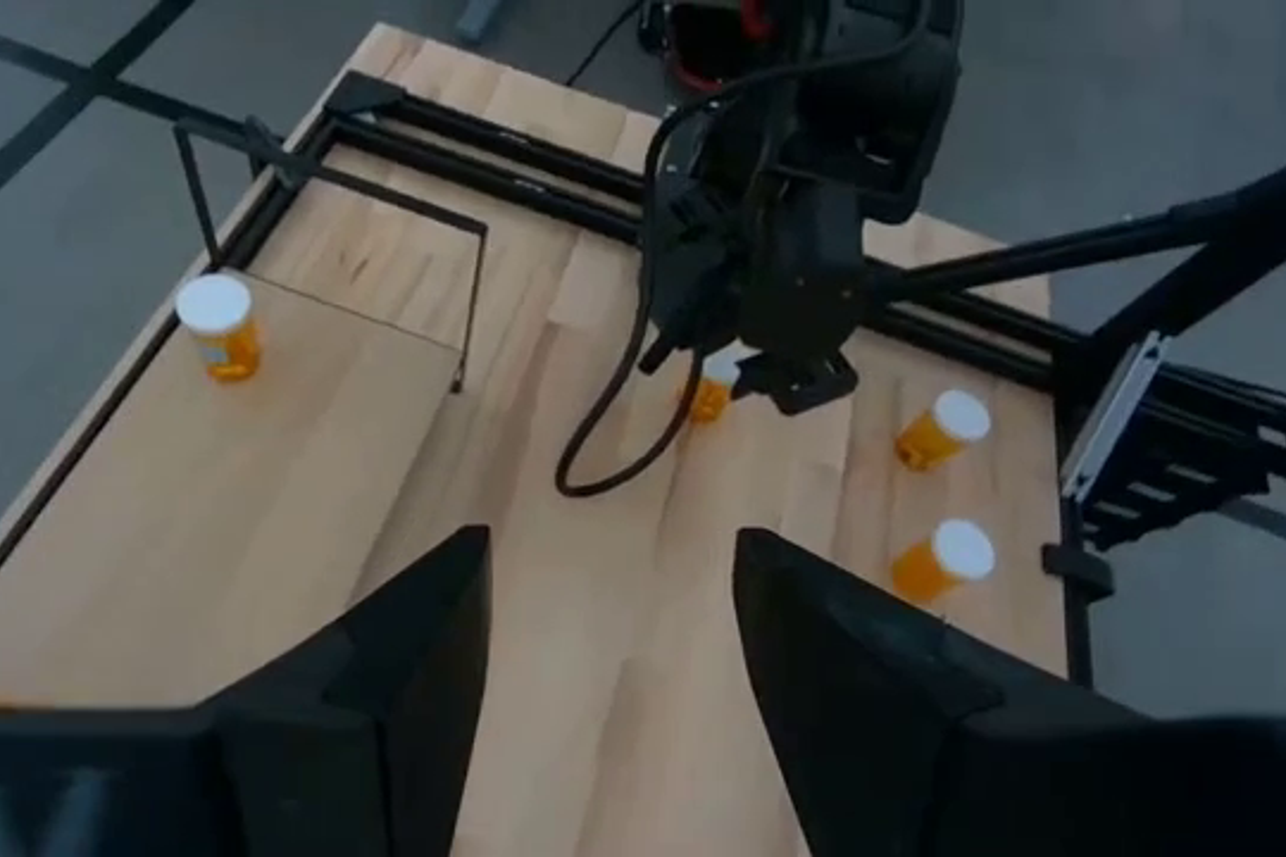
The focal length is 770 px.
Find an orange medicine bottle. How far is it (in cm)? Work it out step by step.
Position in the image: (213, 301)
Opposite edges: (210, 274), (225, 380)
Size in pixels = √((225 − 210)² + (380 − 274)²) = 107 px
Actual size ≈ 7.4 cm
Depth = focal length × actual size / size in pixels = 770 × 7.4 / 107 = 53.3 cm
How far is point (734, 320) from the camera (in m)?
0.461
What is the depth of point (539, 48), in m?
2.152
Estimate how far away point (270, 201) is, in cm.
66.4
